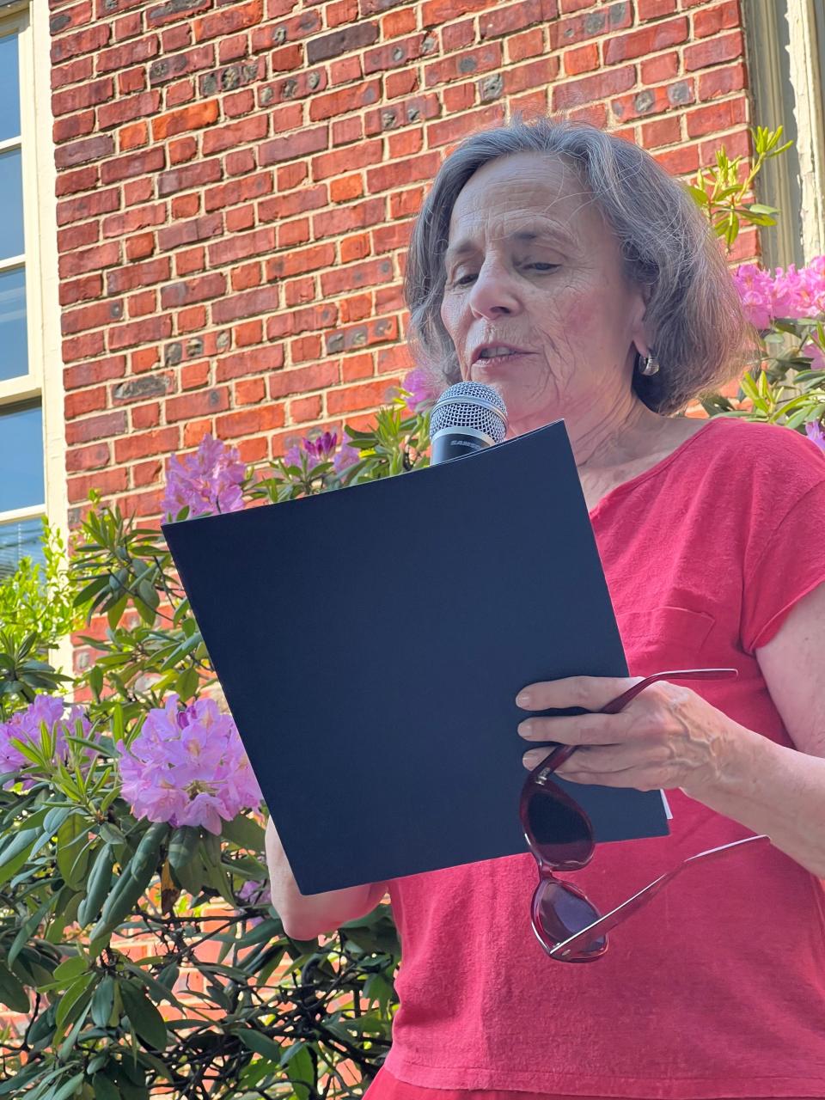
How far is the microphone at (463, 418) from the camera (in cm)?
132.2
